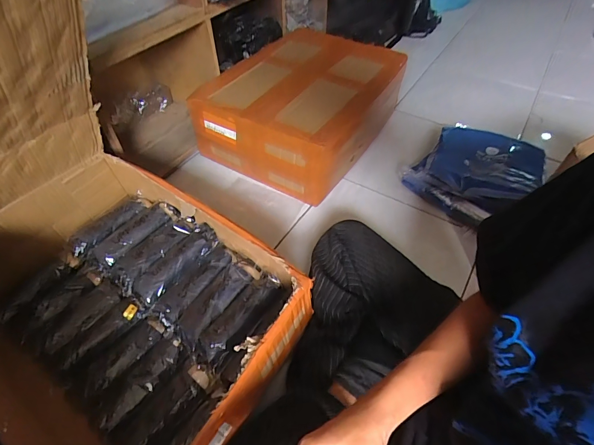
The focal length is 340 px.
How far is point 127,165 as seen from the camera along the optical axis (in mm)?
675

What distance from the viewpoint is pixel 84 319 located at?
1.990ft

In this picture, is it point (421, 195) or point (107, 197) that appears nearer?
point (107, 197)

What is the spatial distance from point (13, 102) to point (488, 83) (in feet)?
5.58

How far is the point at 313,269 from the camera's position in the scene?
62.2 cm

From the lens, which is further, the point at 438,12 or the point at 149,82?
the point at 438,12

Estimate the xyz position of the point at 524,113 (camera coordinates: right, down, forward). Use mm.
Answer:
(1046, -502, 1541)

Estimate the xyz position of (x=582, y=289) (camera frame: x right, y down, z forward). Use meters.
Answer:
(0.195, 0.046, 0.229)

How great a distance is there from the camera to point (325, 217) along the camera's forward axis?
832mm

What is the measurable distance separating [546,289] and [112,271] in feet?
2.23

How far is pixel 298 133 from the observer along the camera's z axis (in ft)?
2.41

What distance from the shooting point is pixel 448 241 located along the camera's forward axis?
79.1 centimetres

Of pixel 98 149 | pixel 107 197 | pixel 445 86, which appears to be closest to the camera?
pixel 98 149

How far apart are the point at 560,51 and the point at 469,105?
419 millimetres

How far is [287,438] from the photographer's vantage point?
42.7 cm

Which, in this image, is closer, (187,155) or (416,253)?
(416,253)

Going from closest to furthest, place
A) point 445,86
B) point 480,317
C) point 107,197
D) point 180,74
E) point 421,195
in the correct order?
point 480,317
point 107,197
point 421,195
point 180,74
point 445,86

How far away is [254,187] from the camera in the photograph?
89.6 centimetres

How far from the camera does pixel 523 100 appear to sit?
60.37 inches

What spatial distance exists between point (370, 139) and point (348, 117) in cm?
19.1

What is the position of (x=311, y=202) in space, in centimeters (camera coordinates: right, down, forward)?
(3.8, -5.3, 88.1)

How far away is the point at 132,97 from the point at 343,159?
0.60 meters

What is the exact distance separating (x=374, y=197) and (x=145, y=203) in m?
0.56
